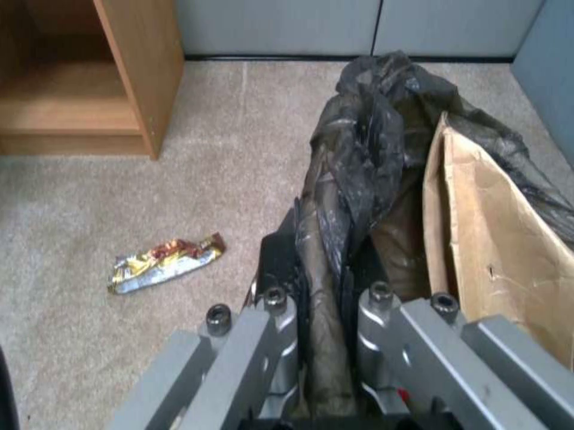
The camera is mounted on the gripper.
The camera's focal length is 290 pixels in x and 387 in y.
Q: Which is closer: the spot at (204, 186), the spot at (553, 262)? Answer in JSON.
A: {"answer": "spot at (553, 262)"}
Q: Distance between the spot at (204, 186) and the spot at (540, 100) please
Give it in cm. Roughly is fine. Answer in JSON.
A: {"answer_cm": 84}
Q: what depth is the spot at (228, 60) at
Give it in cm. Roughly is fine. Answer in JSON.
A: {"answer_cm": 85}
Q: depth from camera for the spot at (540, 100)
Give it in cm. Roughly is fine. Answer in JSON.
A: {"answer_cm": 72}
Q: Is it the spot at (552, 135) or the spot at (137, 96) that's closer to the camera? Answer in JSON.
A: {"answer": "spot at (137, 96)"}
